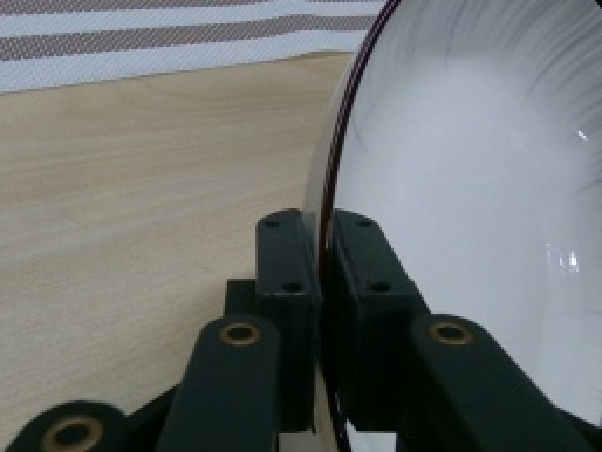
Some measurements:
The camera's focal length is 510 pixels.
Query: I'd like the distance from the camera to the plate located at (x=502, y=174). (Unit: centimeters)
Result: 18.8 cm
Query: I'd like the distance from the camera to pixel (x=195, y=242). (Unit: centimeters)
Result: 18.2 cm
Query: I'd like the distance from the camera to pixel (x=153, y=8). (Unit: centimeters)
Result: 22.7 cm
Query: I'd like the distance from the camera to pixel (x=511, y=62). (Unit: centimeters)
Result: 18.1 cm
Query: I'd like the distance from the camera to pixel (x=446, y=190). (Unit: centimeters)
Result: 17.5 cm
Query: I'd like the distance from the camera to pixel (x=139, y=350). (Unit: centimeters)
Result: 15.6 cm
